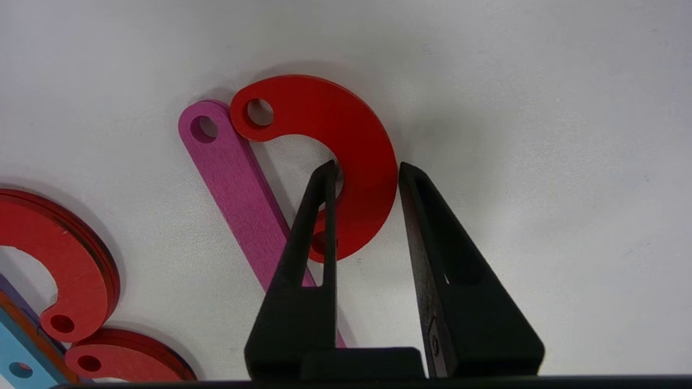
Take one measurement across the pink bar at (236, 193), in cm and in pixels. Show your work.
Physical span ~ 1.8 cm
Endpoints: (217, 205), (265, 178)
Apparent span = sqrt((265 - 217)**2 + (205 - 178)**2) = 55 px
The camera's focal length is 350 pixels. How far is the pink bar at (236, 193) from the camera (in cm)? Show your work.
Depth = focal length * physical span / apparent span = 350 * 1.8 / 55 = 11.5 cm
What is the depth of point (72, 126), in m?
0.106
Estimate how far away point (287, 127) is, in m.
0.099
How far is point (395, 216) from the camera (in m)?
0.114
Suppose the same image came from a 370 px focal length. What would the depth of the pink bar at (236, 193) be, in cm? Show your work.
Depth = focal length * physical span / apparent span = 370 * 1.8 / 55 = 12.1 cm
